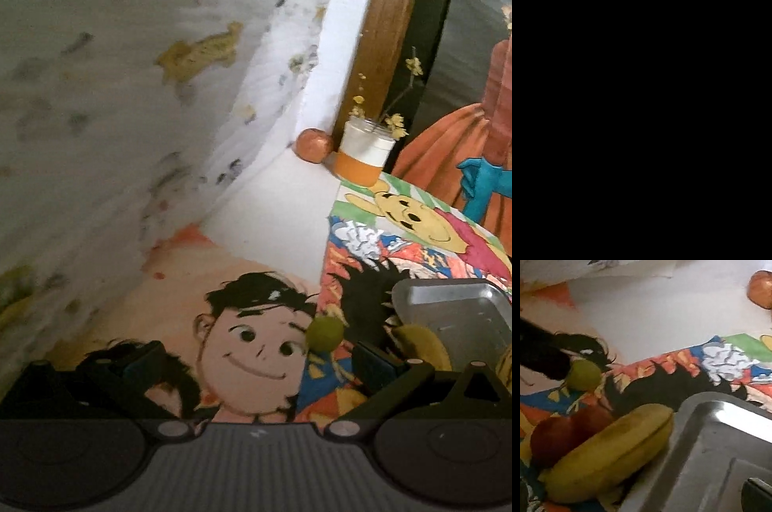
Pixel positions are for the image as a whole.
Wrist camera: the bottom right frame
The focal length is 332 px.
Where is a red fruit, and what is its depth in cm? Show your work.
Location: (564, 433)
Edges: (531, 456), (572, 423)
Apparent span = sqrt((572 - 531)**2 + (456 - 423)**2) = 53 px
True span ~ 3.2 cm
Depth = focal length * true span / apparent span = 332 * 3.2 / 53 = 20.0 cm
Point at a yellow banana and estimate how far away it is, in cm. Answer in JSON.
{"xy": [613, 455], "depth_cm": 17.8}
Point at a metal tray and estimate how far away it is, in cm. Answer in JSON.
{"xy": [742, 464], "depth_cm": 23.5}
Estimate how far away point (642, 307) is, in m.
0.393
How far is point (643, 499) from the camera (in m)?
0.185
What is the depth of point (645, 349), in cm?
32.7
